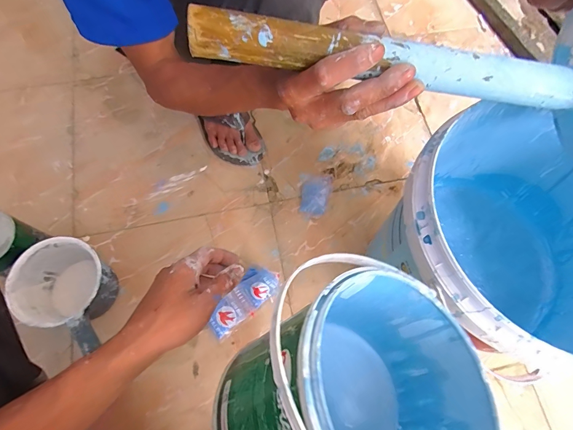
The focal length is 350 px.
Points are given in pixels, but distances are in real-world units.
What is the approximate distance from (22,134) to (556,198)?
1052 mm

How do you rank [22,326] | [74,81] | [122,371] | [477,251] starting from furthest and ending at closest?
[74,81]
[477,251]
[22,326]
[122,371]

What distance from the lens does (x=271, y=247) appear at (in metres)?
0.709

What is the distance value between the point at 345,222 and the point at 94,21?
0.532 m

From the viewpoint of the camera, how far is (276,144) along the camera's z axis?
0.786m

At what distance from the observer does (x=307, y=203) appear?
730 millimetres

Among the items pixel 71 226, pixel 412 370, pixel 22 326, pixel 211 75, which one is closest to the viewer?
pixel 412 370

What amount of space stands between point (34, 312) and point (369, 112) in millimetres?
610

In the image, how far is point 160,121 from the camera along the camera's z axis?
0.811 m

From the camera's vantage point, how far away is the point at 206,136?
0.783m

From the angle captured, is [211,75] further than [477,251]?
No

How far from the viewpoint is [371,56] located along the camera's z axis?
0.837 ft

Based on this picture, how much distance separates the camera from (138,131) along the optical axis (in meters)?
0.801

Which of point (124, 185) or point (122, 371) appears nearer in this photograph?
point (122, 371)

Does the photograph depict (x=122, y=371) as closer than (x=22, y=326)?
Yes

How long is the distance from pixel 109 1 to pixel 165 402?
0.609 metres

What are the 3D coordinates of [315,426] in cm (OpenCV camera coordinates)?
(1.7, 12.6, 20.9)

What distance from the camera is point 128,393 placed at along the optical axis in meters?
0.609

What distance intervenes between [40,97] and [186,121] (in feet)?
1.179

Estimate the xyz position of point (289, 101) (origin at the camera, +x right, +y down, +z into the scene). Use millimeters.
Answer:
(3, -98, 299)

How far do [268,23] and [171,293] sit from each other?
26.1 cm

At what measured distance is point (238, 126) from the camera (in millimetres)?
756

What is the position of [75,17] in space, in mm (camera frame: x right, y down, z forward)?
(-255, -239, 422)
